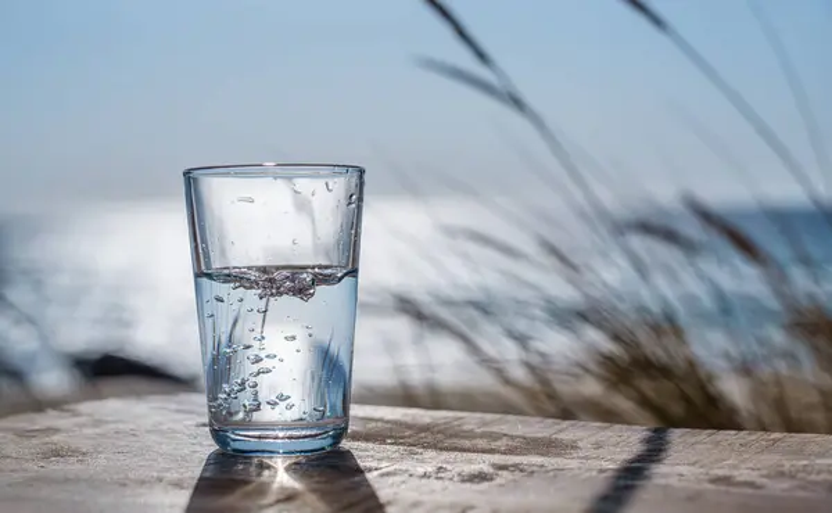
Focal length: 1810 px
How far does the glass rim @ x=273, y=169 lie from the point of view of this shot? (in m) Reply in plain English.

In this image, the depth of the glass rim @ x=273, y=169 is roughly 0.785m.

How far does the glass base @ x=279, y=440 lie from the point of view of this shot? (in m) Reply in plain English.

In this image, the depth of the glass base @ x=279, y=440 is roughly 0.796m.

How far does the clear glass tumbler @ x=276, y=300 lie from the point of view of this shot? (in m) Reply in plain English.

In this image, the depth of the clear glass tumbler @ x=276, y=300 is roughly 0.774m.

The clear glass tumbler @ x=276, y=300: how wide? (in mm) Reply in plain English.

The breadth of the clear glass tumbler @ x=276, y=300 is about 69mm.

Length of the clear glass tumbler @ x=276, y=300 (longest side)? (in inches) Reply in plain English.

The maximum extent of the clear glass tumbler @ x=276, y=300 is roughly 4.9in.

